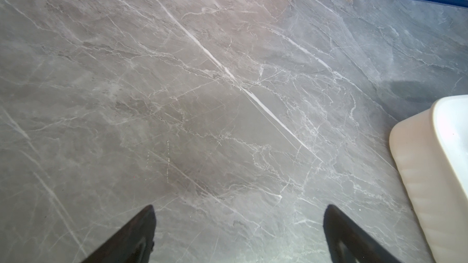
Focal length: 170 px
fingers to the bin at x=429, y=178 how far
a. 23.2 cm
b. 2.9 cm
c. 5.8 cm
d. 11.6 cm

a.

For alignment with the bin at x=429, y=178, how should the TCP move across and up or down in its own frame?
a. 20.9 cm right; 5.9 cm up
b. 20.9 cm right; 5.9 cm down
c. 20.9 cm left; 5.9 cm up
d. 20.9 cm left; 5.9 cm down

b.

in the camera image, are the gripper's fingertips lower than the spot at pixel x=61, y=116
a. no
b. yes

b.

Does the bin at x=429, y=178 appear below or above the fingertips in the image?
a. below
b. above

b.

